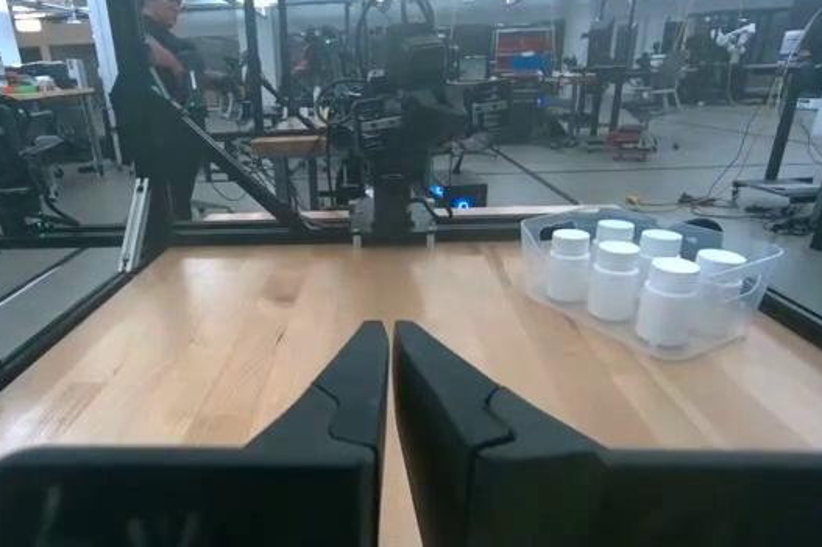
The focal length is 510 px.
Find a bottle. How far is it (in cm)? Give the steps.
Position in the image: (613, 268)
Edge pixels: (609, 320), (618, 241)
Span in the image = √((618 - 609)² + (320 - 241)²) = 80 px
Real span ≈ 7.6 cm
Depth = focal length · real span / span in the image = 510 · 7.6 / 80 = 48.5 cm
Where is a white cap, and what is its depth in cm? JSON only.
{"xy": [673, 276], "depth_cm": 43.1}
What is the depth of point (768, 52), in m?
3.826
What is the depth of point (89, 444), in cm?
36.8
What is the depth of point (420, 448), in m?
0.084
